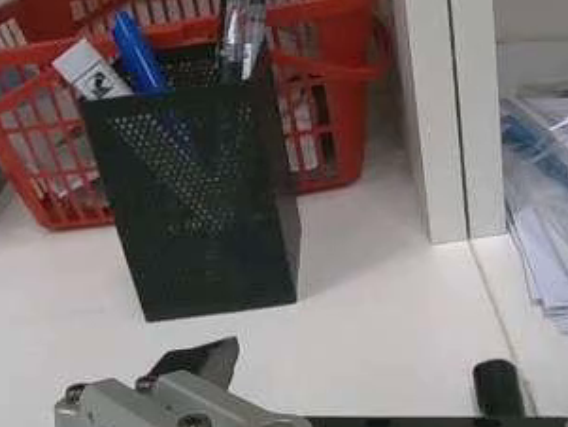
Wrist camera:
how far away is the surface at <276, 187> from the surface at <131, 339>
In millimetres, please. 96
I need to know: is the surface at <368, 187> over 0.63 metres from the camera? nope
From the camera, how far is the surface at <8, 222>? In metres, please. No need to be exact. 0.48
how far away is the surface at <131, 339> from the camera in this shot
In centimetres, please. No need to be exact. 35
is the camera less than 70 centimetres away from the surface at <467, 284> yep
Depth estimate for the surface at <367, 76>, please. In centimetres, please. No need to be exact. 39
